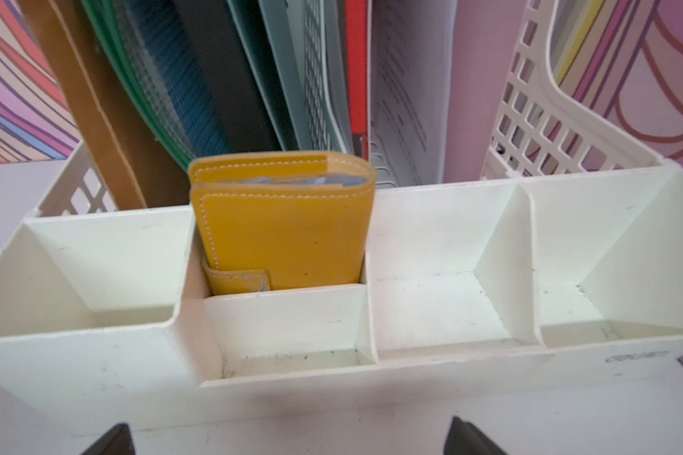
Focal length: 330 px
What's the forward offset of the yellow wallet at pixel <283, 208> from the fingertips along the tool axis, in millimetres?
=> 62 mm
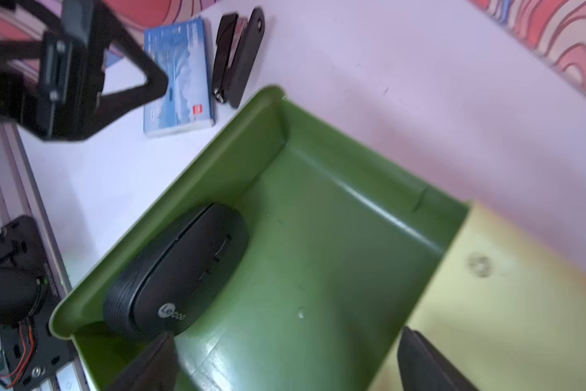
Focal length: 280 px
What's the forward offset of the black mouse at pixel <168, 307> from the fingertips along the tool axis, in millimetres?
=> 58 mm
